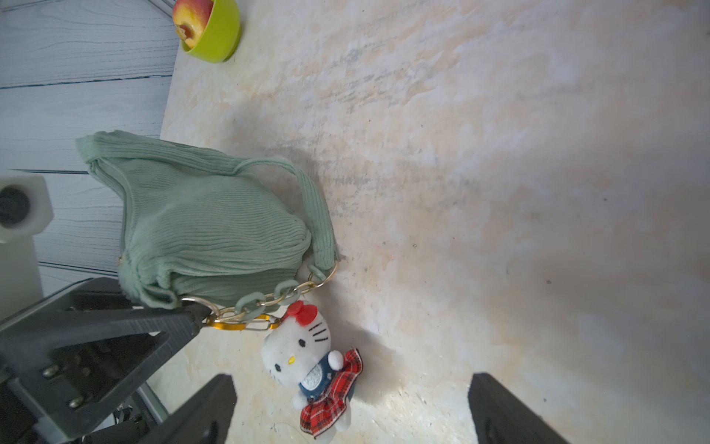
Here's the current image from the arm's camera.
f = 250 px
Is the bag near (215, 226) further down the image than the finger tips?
no
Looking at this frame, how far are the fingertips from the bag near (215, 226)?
~14.0 centimeters
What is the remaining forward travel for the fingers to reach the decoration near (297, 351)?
~5.9 centimeters
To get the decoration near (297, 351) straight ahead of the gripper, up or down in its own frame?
down
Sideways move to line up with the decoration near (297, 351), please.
3.9 centimeters to the left
